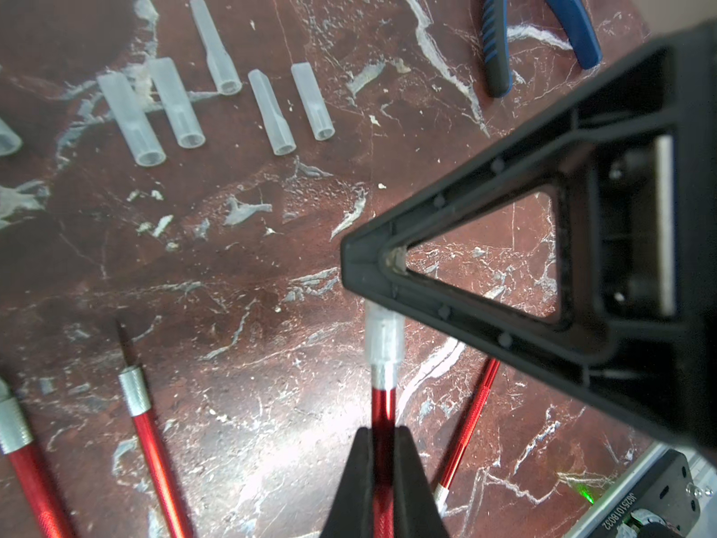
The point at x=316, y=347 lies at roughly 18 centimeters from the camera.
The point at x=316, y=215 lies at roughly 18 centimeters from the camera.
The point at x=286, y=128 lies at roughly 17 centimeters from the camera.
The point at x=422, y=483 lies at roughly 7 centimeters from the camera.
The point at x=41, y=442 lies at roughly 15 centimeters from the camera.
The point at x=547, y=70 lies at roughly 25 centimeters from the camera.
